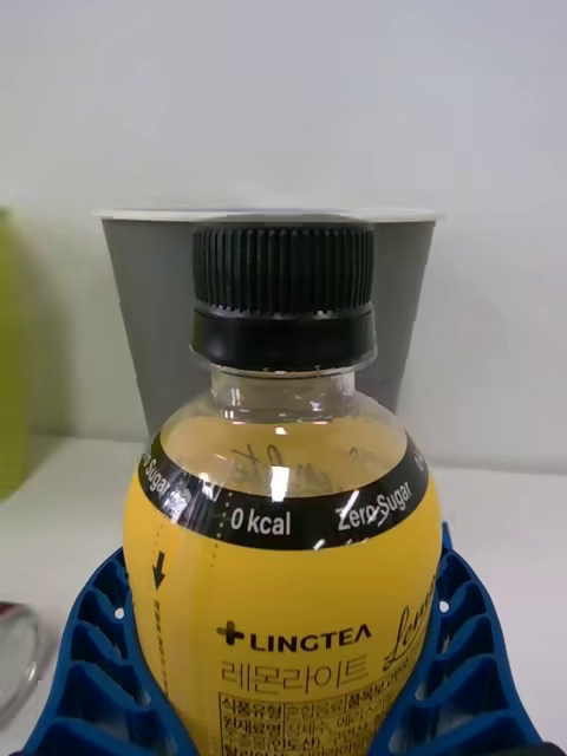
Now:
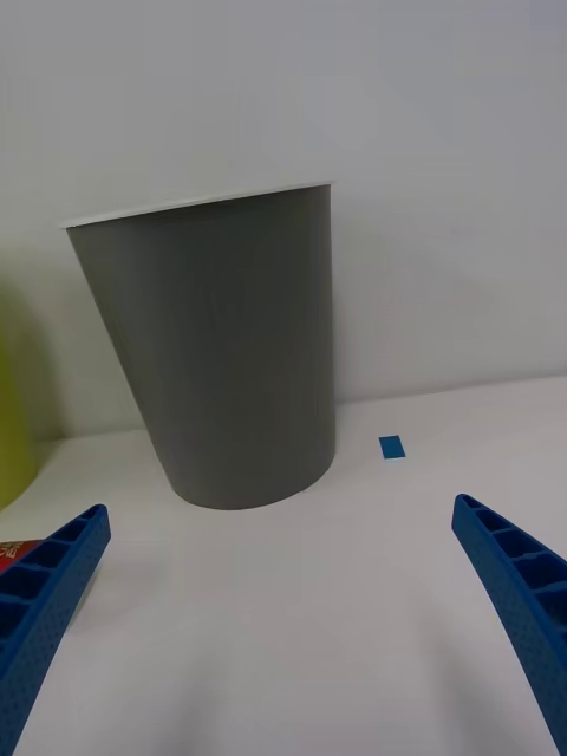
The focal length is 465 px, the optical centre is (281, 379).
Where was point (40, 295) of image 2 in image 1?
[69, 279]
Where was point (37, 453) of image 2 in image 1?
[35, 448]
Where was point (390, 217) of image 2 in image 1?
[485, 262]
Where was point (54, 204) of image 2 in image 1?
[101, 181]
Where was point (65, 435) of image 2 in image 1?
[71, 433]
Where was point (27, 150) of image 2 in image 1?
[82, 114]
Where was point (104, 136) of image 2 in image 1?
[171, 112]
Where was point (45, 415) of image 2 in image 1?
[52, 407]
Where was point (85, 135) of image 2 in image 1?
[150, 107]
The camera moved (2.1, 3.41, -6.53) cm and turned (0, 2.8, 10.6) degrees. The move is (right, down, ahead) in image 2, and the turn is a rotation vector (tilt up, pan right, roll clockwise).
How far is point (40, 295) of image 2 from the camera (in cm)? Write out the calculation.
Same point in image 1: (69, 279)
Lens distortion: small
Without the rotation = (69, 279) rotated by (0, -2.8, -10.6) degrees = (26, 320)
Shift in y = 320 − 295 = 25 px
Pixels from centre = 320 − 379 = -59 px
Depth = (focal length × move down − pixels from centre × move ahead) ÷ shift = (465 × 3.41 − (-59) × (-6.53)) ÷ 25 = (1585.65 − 385.27) ÷ 25 = 1200.38 ÷ 25 = 48.0 cm
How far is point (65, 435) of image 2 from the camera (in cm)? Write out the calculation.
Same point in image 1: (71, 433)
Lens distortion: small
Without the rotation = (71, 433) rotated by (0, -2.8, -10.6) degrees = (57, 475)
Shift in y = 475 − 435 = 40 px
Pixels from centre = 475 − 379 = 96 px
Depth = (focal length × move down − pixels from centre × move ahead) ÷ shift = (465 × 3.41 − 96 × (-6.53)) ÷ 40 = (1585.65 − (-626.88)) ÷ 40 = 2212.53 ÷ 40 = 55.3 cm
